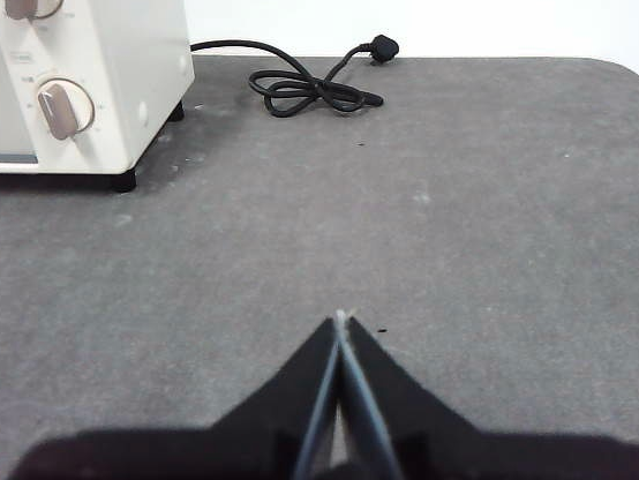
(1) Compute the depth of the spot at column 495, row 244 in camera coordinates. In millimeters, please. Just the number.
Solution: 357
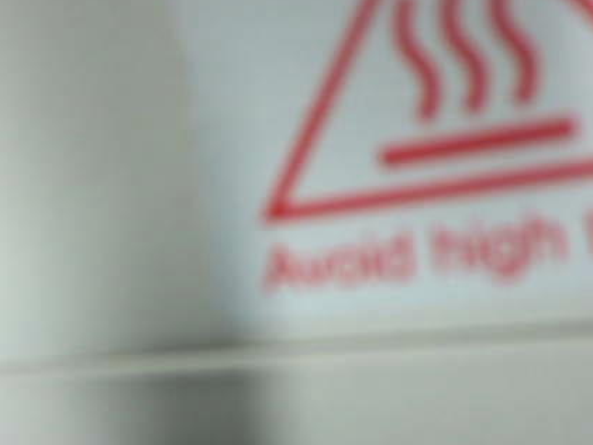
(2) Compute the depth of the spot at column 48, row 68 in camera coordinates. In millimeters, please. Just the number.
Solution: 53
